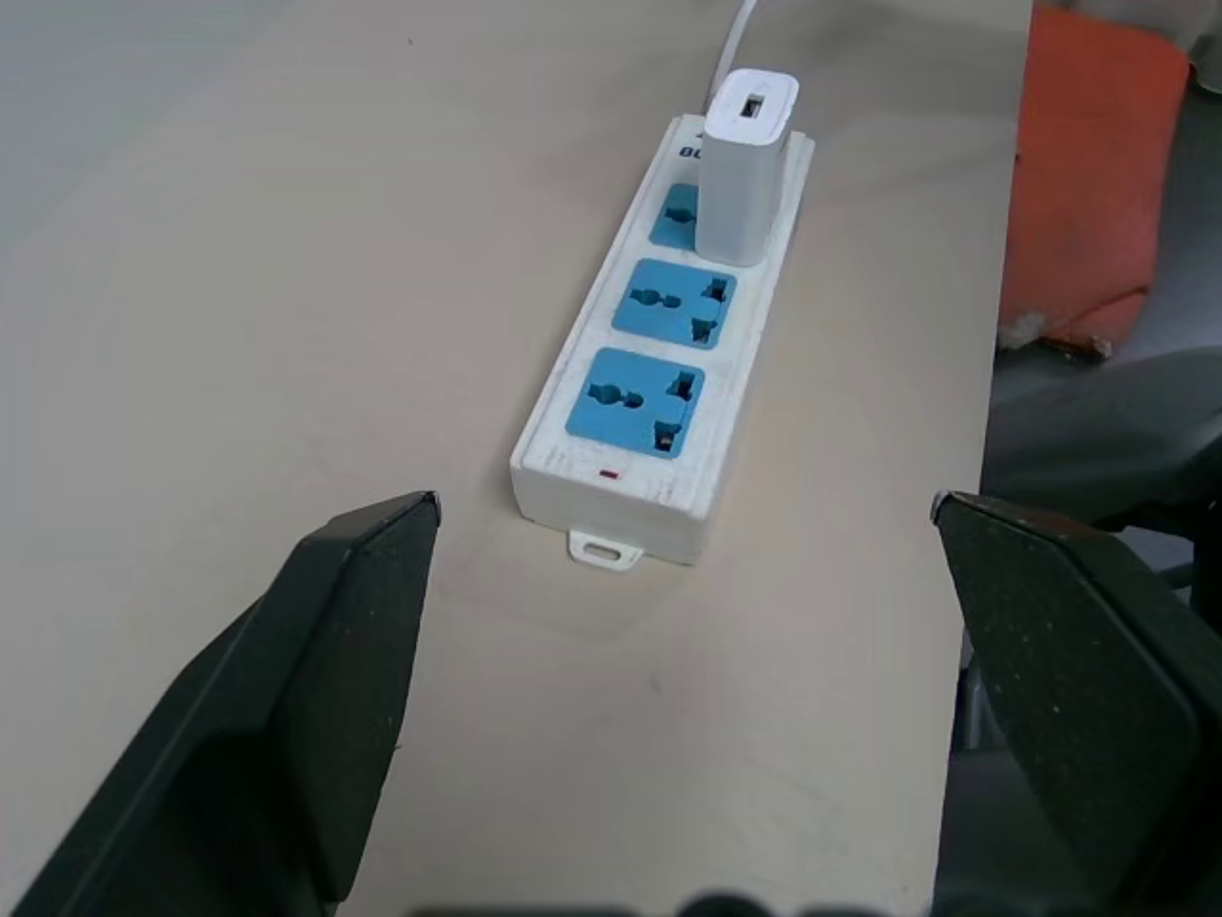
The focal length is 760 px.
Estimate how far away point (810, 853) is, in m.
0.183
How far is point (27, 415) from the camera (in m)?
0.257
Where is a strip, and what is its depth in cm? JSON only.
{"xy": [650, 365], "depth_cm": 22.2}
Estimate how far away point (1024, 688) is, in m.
0.082
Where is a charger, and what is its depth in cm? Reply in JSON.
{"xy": [747, 165], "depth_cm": 21.6}
